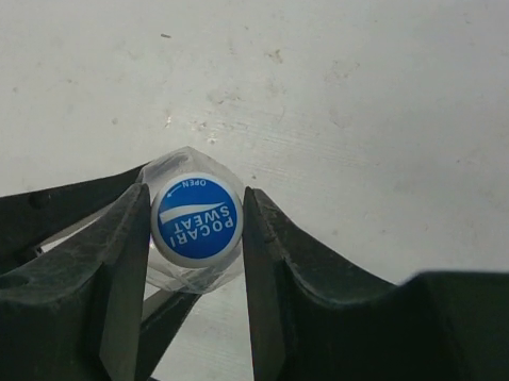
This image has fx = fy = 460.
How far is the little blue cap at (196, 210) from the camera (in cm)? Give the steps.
True size ≈ 2.9 cm
Opposite edges: (196, 172), (196, 267)
Size in pixels = 267 − 172 = 95 px
Distance = focal length × true size / size in pixels = 460 × 2.9 / 95 = 14.0 cm
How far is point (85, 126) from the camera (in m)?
0.523
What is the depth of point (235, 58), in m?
0.493
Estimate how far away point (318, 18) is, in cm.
47.9
